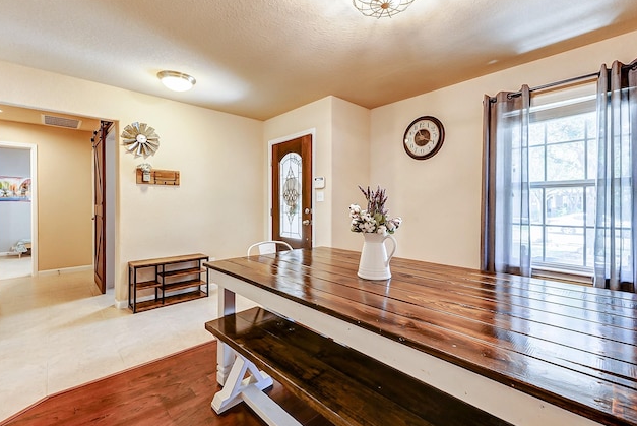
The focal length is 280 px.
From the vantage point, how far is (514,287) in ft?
4.86

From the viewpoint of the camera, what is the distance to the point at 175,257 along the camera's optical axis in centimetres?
366

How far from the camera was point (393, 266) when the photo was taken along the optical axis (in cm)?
194

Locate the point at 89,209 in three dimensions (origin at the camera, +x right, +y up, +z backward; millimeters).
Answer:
(-4123, 57, -5126)

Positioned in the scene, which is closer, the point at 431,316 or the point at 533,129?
the point at 431,316

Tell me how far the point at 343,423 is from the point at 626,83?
2957 millimetres

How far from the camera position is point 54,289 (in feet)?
13.0

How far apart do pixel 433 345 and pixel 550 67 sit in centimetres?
289

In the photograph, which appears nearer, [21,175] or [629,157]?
[629,157]

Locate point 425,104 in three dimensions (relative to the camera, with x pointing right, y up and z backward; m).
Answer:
(1.27, 1.29, -3.38)

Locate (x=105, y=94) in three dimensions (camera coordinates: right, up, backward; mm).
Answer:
(-2363, 1318, -3143)

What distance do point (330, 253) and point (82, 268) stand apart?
509 cm

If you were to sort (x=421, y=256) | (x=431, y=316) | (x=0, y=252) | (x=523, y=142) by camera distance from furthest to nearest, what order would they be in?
1. (x=0, y=252)
2. (x=421, y=256)
3. (x=523, y=142)
4. (x=431, y=316)

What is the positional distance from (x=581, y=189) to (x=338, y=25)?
2.37 meters

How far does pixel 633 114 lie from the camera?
2018 millimetres

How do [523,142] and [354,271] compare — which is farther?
[523,142]

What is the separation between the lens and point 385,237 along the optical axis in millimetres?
1596

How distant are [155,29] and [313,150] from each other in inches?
78.1

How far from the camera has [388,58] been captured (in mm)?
2566

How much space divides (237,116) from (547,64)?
3.66 m

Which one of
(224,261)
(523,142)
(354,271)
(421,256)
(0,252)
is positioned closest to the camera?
(354,271)

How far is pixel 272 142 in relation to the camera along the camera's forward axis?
14.3 feet

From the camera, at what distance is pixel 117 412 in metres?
1.68
